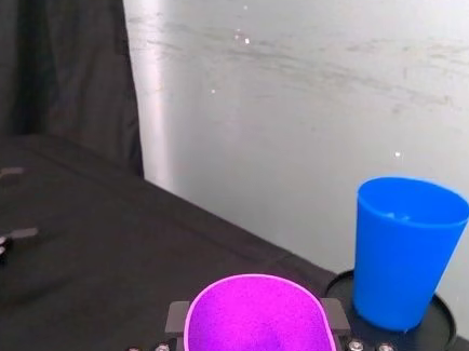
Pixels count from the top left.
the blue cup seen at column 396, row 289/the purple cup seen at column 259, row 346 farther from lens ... blue cup
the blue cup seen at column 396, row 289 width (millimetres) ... 52
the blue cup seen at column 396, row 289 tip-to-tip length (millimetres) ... 95
